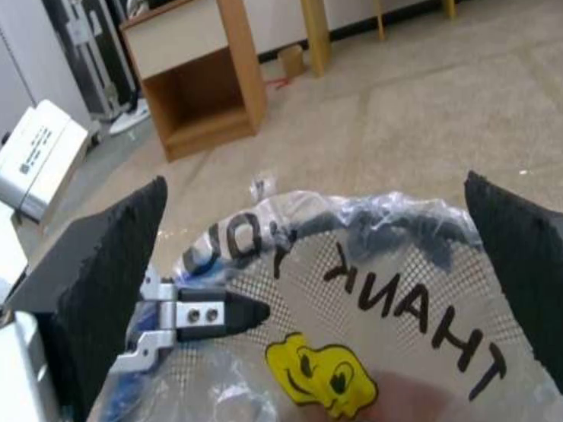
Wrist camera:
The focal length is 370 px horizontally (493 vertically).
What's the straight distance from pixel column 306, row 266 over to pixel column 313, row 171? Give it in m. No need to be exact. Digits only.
0.9
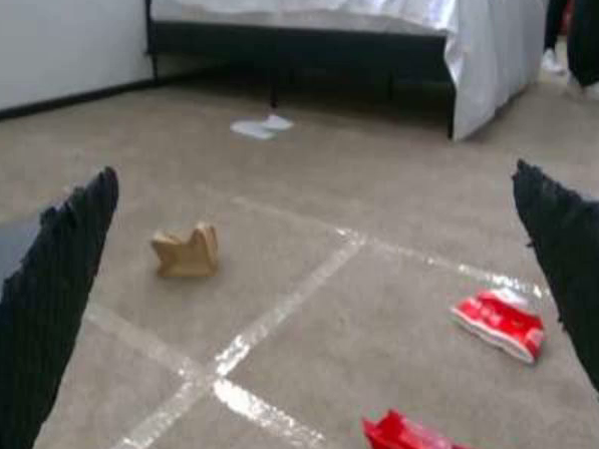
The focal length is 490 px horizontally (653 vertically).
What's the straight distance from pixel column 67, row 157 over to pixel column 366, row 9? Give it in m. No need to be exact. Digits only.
1.4
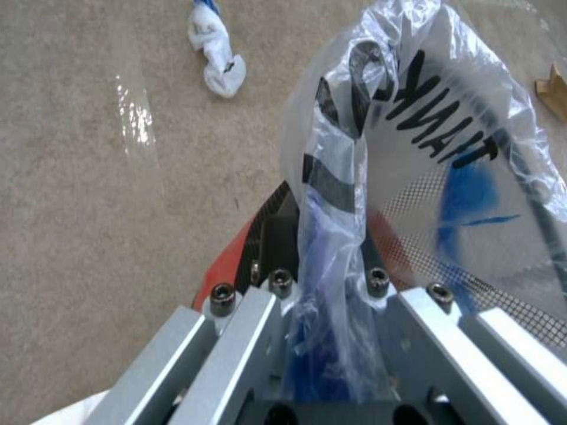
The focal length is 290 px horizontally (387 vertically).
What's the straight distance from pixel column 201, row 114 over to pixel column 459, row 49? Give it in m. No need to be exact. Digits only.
0.4
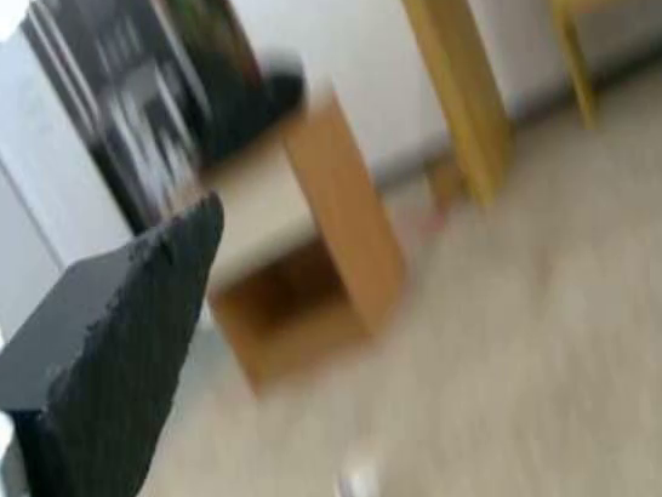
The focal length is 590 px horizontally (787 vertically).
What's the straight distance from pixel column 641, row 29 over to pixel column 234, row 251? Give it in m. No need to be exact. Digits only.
1.3
